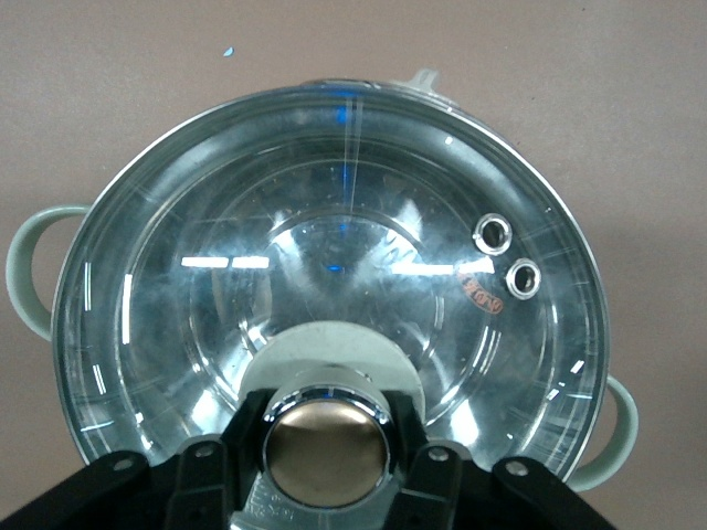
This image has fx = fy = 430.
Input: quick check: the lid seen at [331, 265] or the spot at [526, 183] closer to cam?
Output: the spot at [526, 183]
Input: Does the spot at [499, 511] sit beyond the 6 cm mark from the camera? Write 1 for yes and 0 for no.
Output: 1
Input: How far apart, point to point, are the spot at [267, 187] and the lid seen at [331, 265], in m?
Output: 0.049 m
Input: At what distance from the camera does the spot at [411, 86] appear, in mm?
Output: 285 mm
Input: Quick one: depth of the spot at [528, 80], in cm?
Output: 28.5 cm
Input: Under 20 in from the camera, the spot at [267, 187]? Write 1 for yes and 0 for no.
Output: 1
